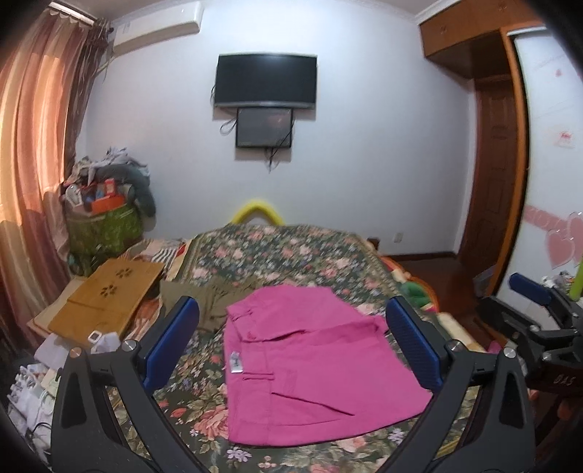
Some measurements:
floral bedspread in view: True
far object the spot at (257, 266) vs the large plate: No large plate in view
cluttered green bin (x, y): (105, 225)
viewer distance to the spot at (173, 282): 618 mm
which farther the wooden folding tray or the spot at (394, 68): The spot at (394, 68)
